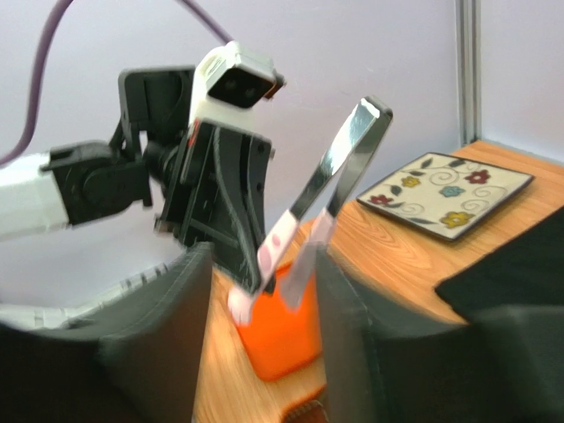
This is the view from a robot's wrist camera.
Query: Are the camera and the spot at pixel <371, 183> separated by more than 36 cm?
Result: yep
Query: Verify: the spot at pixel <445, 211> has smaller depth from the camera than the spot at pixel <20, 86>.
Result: nope
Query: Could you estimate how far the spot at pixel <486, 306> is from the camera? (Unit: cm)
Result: 47.3
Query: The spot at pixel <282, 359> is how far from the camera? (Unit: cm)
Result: 48.8
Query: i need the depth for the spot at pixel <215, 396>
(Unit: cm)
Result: 47.4
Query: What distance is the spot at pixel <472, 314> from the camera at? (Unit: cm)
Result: 46.8
